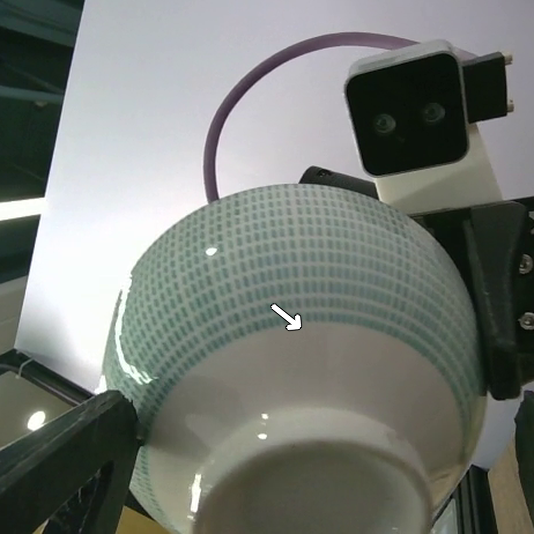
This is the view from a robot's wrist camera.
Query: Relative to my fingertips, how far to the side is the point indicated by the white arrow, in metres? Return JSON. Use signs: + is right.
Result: {"right_m": -0.006}
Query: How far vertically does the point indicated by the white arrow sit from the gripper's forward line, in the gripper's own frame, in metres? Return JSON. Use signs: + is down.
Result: {"down_m": -0.022}
